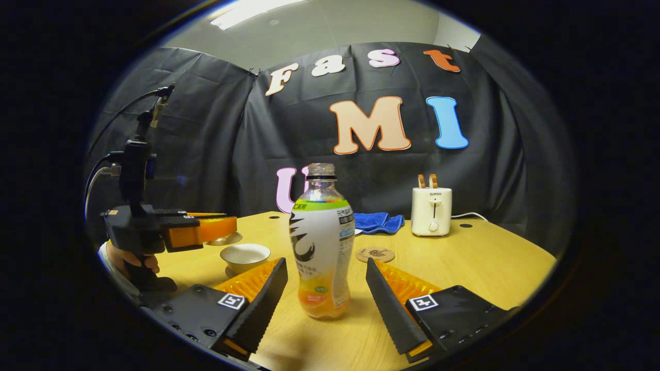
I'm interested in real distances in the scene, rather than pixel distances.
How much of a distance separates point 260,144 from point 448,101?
1039 mm

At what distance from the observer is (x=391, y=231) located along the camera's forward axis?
0.473 meters

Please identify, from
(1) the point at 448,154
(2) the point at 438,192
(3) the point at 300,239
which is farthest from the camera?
(1) the point at 448,154

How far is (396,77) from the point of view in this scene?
586 mm

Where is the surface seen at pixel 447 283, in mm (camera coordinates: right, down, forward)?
(192, 175, 177)

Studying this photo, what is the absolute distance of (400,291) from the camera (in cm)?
8.4

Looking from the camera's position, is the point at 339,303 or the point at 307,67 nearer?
the point at 339,303

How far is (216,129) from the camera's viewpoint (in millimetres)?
881

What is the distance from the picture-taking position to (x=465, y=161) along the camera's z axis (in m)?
0.496

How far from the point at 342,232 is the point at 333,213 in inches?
0.76

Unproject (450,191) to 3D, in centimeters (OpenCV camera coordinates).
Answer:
(32.4, 0.5, 36.1)

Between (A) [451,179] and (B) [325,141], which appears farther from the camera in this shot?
(B) [325,141]

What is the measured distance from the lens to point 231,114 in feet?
3.002

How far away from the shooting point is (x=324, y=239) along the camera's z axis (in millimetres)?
122

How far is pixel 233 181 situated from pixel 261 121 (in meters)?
0.472

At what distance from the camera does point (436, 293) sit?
0.062m

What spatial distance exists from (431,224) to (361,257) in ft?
0.731

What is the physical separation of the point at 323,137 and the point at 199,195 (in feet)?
2.973

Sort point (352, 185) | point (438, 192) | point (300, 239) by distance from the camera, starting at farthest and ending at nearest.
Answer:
1. point (352, 185)
2. point (438, 192)
3. point (300, 239)

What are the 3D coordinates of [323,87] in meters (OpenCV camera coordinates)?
(-0.041, -0.643, 0.751)

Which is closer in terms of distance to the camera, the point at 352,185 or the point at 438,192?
the point at 438,192

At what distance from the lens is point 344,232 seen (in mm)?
129

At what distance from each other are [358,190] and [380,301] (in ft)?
2.174
